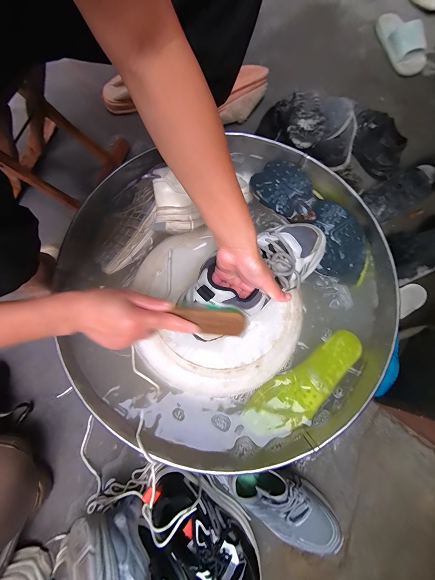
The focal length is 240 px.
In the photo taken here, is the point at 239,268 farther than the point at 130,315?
Yes

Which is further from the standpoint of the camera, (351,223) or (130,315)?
(351,223)

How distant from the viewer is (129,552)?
0.394 m

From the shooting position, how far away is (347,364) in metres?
0.431

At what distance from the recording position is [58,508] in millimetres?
499

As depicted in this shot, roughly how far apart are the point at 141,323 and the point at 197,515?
374 mm

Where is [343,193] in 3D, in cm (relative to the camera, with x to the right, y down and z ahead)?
(25.3, -19.4, 49.1)

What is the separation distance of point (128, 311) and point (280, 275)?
0.738ft

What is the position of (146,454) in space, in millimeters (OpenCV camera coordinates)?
(-106, 245, 365)

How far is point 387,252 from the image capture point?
440 millimetres

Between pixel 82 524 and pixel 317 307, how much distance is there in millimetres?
531

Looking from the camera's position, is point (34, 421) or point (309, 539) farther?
point (34, 421)

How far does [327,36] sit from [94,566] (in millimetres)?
1451

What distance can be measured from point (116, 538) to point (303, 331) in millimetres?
457

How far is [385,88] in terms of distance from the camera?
0.762 m

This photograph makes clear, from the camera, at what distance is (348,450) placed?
1.745ft

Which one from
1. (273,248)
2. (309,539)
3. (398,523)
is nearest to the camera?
(273,248)

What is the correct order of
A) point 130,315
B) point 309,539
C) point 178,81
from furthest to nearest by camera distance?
1. point 309,539
2. point 130,315
3. point 178,81

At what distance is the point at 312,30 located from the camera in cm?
84.5

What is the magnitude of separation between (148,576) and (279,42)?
1.451m

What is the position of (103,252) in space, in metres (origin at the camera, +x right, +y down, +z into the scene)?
(-0.219, -0.073, 0.469)

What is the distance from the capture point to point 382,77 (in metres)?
0.774

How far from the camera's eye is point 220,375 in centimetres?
38.9
